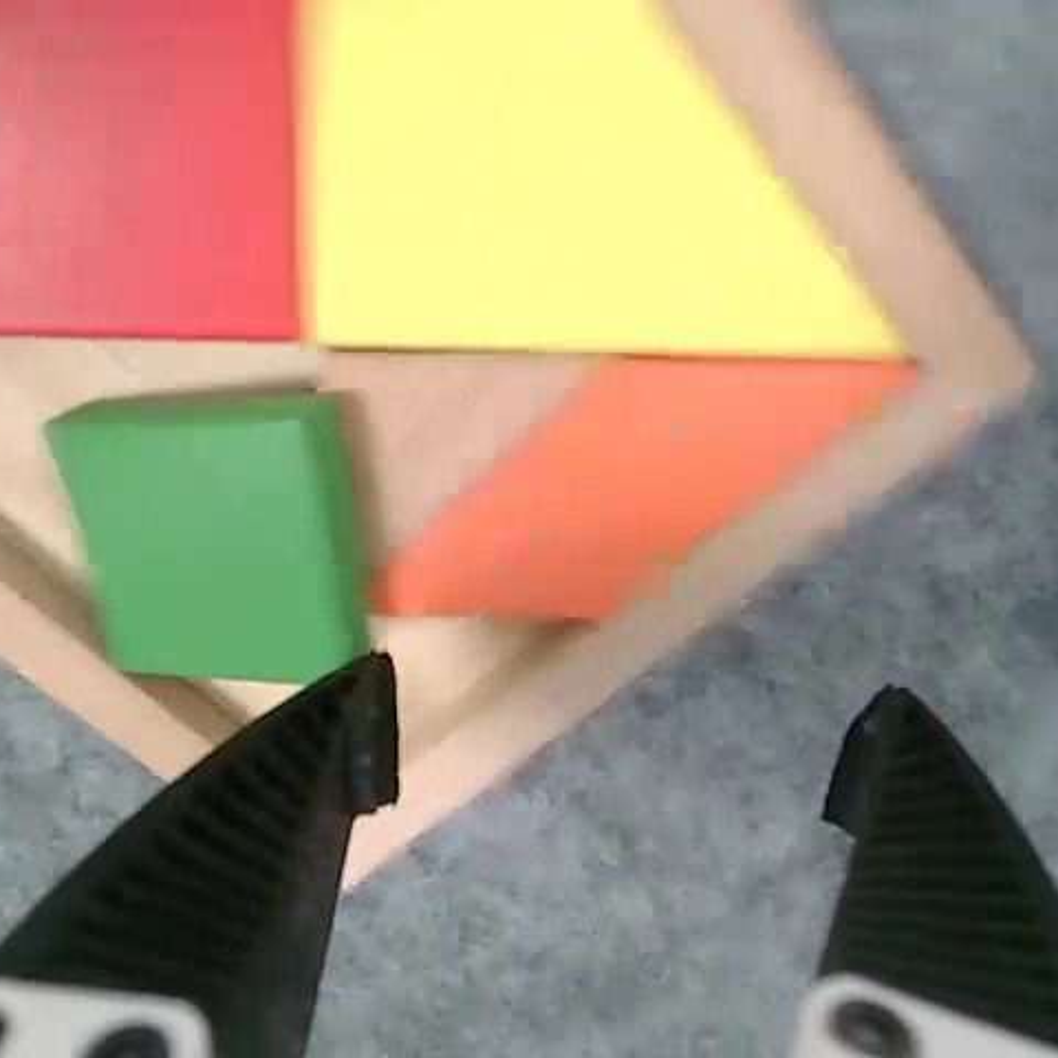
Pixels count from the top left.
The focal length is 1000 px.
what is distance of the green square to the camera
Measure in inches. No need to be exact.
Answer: 5
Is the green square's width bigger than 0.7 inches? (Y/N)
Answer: Y
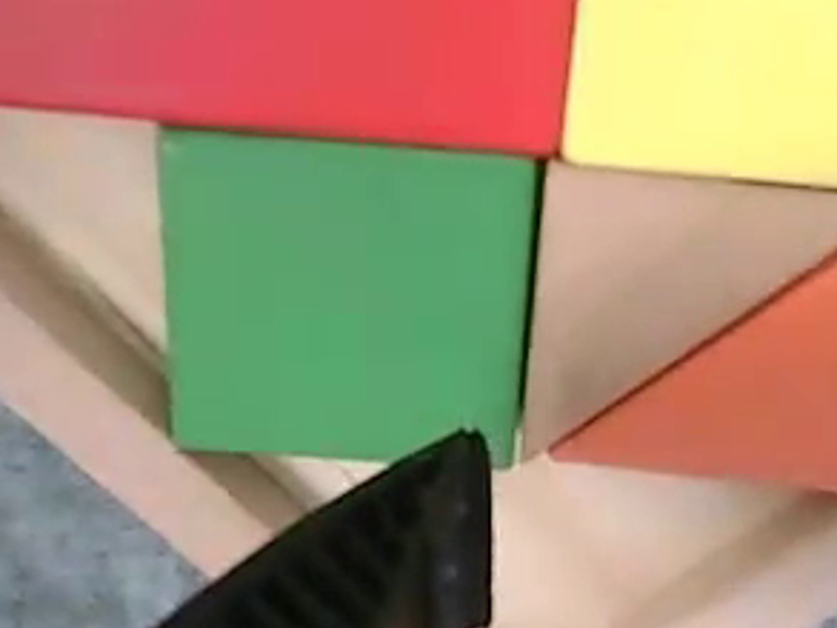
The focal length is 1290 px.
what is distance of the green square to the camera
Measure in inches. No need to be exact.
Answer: 5
